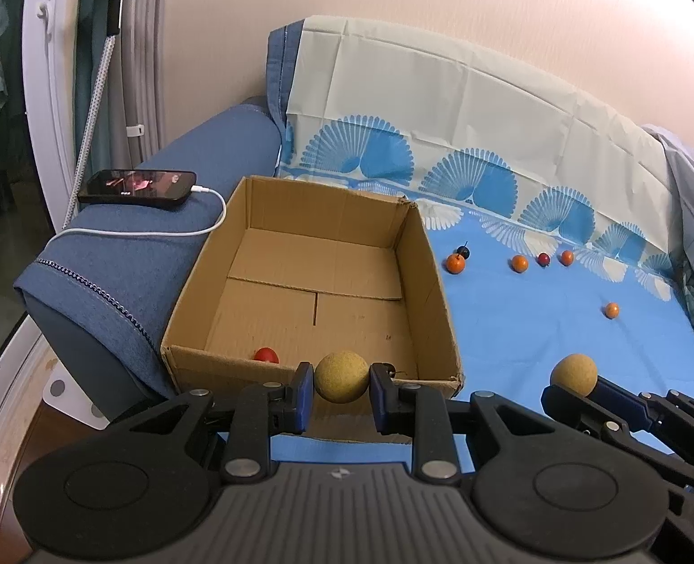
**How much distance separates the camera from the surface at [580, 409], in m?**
0.128 meters

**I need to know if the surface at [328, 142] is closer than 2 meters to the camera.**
yes

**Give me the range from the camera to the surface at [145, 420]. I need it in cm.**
7.3 centimeters

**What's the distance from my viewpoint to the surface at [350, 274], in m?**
0.531 meters

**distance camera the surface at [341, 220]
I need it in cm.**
56.0 centimeters

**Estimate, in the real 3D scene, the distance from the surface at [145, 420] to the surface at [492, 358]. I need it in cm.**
50.7 centimeters

